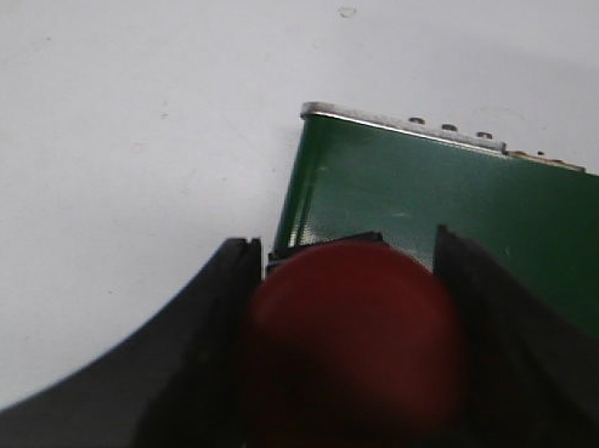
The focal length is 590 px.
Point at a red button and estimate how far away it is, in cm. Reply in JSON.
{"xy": [350, 344], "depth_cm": 9.7}
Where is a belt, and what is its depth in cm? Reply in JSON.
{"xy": [538, 243], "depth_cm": 22.8}
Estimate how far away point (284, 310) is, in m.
0.100
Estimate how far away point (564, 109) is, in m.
0.312
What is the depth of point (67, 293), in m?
0.279
